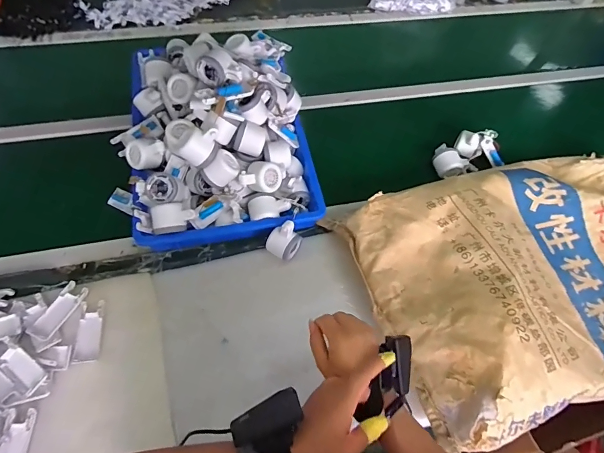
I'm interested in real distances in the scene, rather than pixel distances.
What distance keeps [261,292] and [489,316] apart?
39.7 centimetres

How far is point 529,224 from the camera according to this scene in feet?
2.54

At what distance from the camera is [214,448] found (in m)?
0.39

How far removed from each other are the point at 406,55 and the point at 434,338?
1108 millimetres

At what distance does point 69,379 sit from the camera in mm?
600

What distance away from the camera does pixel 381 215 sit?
0.71m

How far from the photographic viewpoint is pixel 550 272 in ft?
2.32

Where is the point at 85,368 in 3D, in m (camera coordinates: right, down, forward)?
(-0.357, 0.235, 0.608)

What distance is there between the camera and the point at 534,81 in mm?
1045

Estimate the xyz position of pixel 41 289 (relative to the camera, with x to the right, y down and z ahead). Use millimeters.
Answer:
(-477, 116, 676)

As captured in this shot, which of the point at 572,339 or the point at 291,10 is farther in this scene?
the point at 291,10

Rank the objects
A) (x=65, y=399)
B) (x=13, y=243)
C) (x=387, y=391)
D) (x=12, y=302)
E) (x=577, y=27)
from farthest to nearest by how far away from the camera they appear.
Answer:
1. (x=577, y=27)
2. (x=13, y=243)
3. (x=12, y=302)
4. (x=65, y=399)
5. (x=387, y=391)

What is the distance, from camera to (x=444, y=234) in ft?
2.28

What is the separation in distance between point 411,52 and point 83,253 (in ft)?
4.04

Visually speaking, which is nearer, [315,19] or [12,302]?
[12,302]

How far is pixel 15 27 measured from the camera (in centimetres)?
100.9

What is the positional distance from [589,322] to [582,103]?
948 mm

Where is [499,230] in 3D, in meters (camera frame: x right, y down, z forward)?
(0.367, 0.008, 0.684)

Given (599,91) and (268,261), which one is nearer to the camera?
(268,261)

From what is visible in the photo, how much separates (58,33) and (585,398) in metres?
1.46

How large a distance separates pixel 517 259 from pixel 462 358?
0.22 m

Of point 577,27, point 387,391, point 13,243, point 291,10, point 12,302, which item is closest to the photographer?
point 387,391

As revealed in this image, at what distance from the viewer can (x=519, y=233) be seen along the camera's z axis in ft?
2.35
